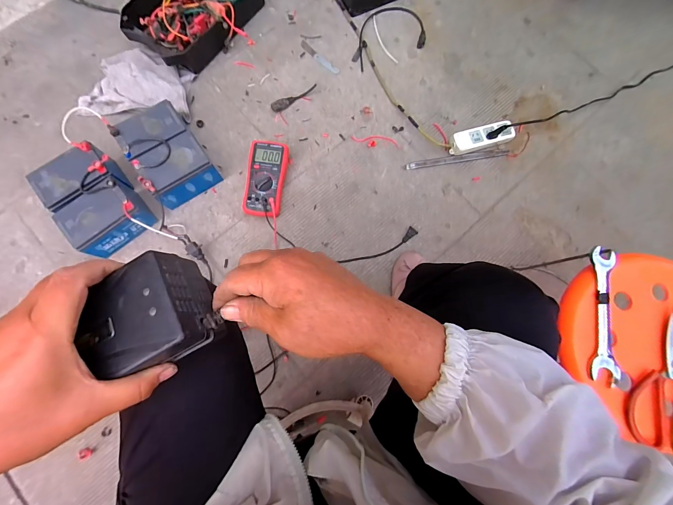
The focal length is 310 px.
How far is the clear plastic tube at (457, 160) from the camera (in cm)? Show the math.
Edges: (404, 167), (509, 151)
True size ≈ 28.5 cm
Size in pixels = sqrt((509 - 404)^2 + (167 - 151)^2) = 106 px
Depth = focal length * true size / size in pixels = 310 * 28.5 / 106 = 83.3 cm
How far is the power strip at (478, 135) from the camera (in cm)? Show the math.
Edges: (451, 145), (515, 129)
True size ≈ 17.9 cm
Size in pixels = sqrt((515 - 451)^2 + (145 - 129)^2) = 66 px
Depth = focal length * true size / size in pixels = 310 * 17.9 / 66 = 84.1 cm
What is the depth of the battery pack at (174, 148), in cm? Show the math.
Edges: (138, 111), (193, 198)
True size ≈ 25.0 cm
Size in pixels = sqrt((193 - 138)^2 + (198 - 111)^2) = 103 px
Depth = focal length * true size / size in pixels = 310 * 25.0 / 103 = 75.2 cm
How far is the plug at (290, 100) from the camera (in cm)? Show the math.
Edges: (271, 110), (317, 85)
True size ≈ 14.1 cm
Size in pixels = sqrt((317 - 271)^2 + (110 - 85)^2) = 52 px
Depth = focal length * true size / size in pixels = 310 * 14.1 / 52 = 84.1 cm
